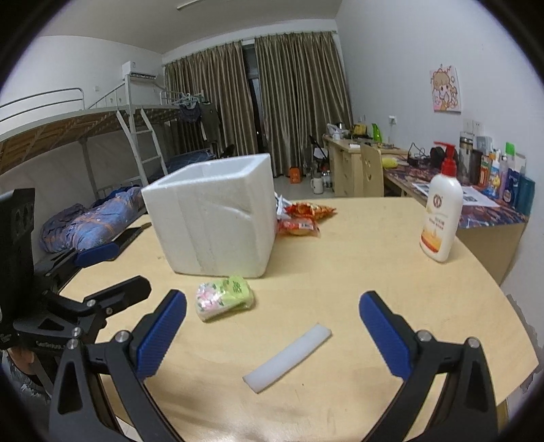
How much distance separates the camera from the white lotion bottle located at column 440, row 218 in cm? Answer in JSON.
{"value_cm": 25.2}

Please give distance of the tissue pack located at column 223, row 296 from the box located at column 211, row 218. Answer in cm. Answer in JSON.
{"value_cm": 10.5}

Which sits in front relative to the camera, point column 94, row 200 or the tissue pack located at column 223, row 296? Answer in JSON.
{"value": "tissue pack located at column 223, row 296"}

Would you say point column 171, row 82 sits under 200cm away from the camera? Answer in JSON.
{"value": false}

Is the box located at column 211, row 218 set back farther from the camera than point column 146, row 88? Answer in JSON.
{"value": false}

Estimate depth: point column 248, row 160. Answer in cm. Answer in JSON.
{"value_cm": 38.0}

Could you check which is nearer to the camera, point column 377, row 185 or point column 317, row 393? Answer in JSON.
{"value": "point column 317, row 393"}

